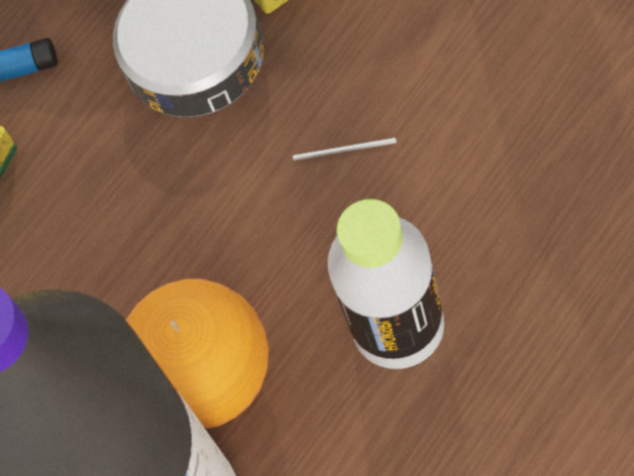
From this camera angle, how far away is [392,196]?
91.9 centimetres

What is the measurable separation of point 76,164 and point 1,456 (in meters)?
0.364

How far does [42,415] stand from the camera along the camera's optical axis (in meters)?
0.606

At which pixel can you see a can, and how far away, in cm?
(188,53), 93.7 cm

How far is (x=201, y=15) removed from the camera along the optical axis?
946mm

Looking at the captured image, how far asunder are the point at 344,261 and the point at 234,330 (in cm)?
7.7

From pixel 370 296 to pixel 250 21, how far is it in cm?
22.2

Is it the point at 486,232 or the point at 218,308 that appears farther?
the point at 486,232

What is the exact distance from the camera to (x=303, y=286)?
90.5cm

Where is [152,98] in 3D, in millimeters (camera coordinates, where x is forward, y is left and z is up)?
(946, 95, 81)

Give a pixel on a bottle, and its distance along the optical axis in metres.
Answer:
(385, 286), 0.788 metres

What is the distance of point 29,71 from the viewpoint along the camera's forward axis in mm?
981

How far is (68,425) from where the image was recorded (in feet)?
2.014

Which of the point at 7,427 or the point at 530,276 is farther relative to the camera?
the point at 530,276

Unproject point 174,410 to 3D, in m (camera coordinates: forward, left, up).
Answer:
(0.685, 0.060, -0.072)

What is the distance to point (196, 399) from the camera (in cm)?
82.5

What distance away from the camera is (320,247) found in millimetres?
913

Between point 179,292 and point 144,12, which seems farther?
point 144,12

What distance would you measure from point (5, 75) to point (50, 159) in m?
0.061
